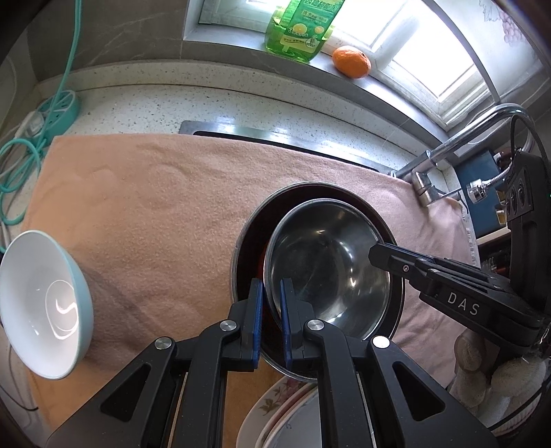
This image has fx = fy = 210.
Operator: Depth estimate for the surface at <259, 265>, please. Roughly is fine.
Robot: about 12 cm
Operator: What depth does the camera see the surface at <252, 305> at? Roughly is fine.
Robot: about 9 cm
Operator: Please tell me the depth of the surface at <311, 175> as seen from the camera. Roughly is fine.
Robot: about 25 cm
Operator: Estimate depth: the surface at <415, 344>. Roughly is fine.
Robot: about 22 cm
Operator: Which of these is closer to the viewer: the surface at <194, 177> or the surface at <298, 246>?
Robot: the surface at <298, 246>
Operator: Next, the distance between the surface at <415, 344> and the surface at <298, 246>. Roughly is fine.
Robot: about 26 cm
Operator: Depth estimate for the surface at <202, 156>, please. Roughly is fine.
Robot: about 21 cm
Operator: What's the length of the vector from the surface at <202, 156> to the surface at <259, 265>? Roughly is fine.
Robot: about 15 cm
